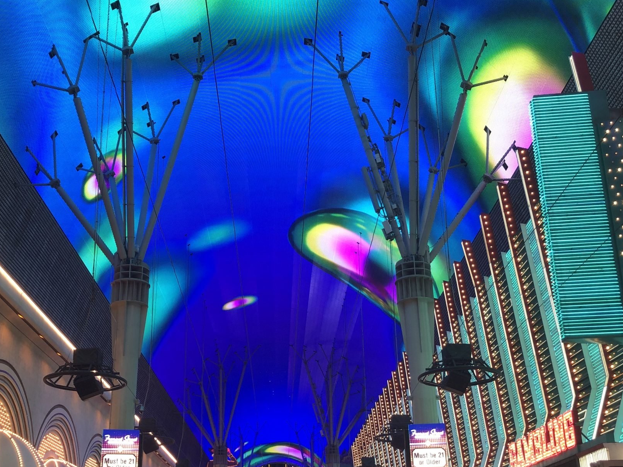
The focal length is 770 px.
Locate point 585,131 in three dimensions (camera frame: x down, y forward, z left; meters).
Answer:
(-2.58, 20.23, -6.99)

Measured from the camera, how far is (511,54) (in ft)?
79.6

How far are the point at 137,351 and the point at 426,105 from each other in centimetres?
1357

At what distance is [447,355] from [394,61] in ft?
46.2

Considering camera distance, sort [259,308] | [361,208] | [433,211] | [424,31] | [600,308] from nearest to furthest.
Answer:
[600,308] < [433,211] < [424,31] < [361,208] < [259,308]

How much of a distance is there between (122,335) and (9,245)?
454 cm

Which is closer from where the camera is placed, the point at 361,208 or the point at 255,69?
the point at 255,69

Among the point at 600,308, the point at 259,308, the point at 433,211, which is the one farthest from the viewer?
the point at 259,308

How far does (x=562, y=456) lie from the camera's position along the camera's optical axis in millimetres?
19437

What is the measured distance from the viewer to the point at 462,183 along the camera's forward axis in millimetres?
31135

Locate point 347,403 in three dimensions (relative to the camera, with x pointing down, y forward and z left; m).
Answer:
(15.48, 69.57, -3.29)

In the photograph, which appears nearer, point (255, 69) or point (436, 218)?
point (255, 69)

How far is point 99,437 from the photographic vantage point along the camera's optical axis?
36520 mm

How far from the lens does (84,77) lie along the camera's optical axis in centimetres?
2527

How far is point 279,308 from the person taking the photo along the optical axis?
5376 cm

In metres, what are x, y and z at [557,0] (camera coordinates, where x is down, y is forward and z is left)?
(-6.25, 21.47, -6.60)

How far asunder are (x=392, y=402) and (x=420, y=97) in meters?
27.7

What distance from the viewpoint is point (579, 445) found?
18428 millimetres

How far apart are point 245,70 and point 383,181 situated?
30.3 ft

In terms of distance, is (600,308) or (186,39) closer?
(600,308)

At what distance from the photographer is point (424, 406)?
66.8 feet

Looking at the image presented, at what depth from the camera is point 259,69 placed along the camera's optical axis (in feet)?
95.3

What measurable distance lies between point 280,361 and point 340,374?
9.86 m
